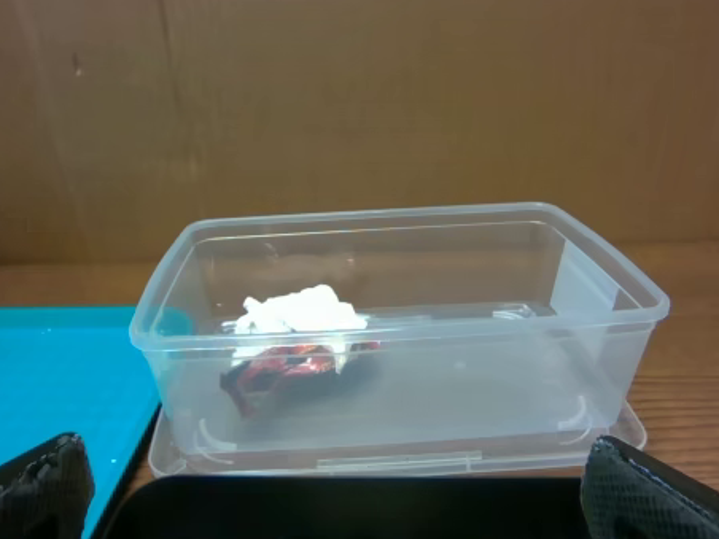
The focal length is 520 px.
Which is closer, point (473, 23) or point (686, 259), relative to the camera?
point (473, 23)

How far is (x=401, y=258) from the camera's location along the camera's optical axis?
0.461 meters

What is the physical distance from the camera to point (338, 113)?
55.9 cm

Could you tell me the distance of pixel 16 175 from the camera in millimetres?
574

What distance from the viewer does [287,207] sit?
605 mm

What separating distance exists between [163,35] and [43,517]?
53.8 cm

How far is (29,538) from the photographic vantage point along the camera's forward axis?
77mm

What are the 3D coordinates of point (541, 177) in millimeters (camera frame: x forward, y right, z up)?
(602, 208, 106)

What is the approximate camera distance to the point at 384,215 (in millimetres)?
444

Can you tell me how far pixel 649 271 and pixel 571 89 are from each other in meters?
0.211

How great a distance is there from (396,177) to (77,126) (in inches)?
14.16

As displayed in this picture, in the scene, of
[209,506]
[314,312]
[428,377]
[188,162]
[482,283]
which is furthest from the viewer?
[188,162]

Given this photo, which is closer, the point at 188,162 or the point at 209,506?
the point at 209,506

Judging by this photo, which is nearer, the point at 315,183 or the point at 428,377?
the point at 428,377

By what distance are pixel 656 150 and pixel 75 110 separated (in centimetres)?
64.4

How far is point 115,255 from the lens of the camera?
623 millimetres

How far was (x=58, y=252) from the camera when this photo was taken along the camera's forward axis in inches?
24.34

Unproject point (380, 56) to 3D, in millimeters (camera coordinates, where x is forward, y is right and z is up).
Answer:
(534, 22, 220)

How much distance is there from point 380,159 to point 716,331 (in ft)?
1.175

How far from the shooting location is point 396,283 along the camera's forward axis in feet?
1.550

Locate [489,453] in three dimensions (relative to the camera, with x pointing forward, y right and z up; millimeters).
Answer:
(327, 81, -116)

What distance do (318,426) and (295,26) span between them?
39.8 cm

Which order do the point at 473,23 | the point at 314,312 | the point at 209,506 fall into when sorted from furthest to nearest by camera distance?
1. the point at 473,23
2. the point at 314,312
3. the point at 209,506
